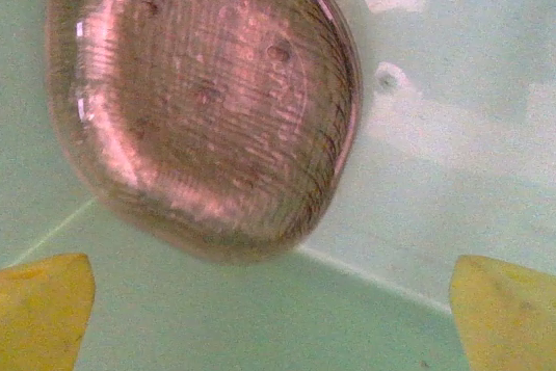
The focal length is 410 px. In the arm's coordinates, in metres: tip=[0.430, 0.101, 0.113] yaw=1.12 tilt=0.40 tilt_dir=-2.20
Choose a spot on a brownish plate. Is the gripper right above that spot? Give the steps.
Brownish plate: at (202, 85)
Spot straight below the gripper: (347, 149)
Offset right in the picture ≈ -0.070 m
Offset up in the picture ≈ 0.015 m
Picture right, in the arm's axes = (cos(yaw), sin(yaw)) = (cos(1.12), sin(1.12)) = (0.436, 0.900)
Picture up, in the arm's axes = (-sin(yaw), cos(yaw)) = (-0.900, 0.436)
Move = offset right * picture right + offset up * picture up = -0.070 * (0.436, 0.900) + 0.015 * (-0.900, 0.436) = (-0.044, -0.056) m
Target = tip + move = (0.430, 0.101) + (-0.044, -0.056) = (0.386, 0.045) m
Length of the move = sqrt((-0.044)^2 + (-0.056)^2) = 0.071 m
Lined up (within 0.02 m)? 0.071 >= 0.02, so no
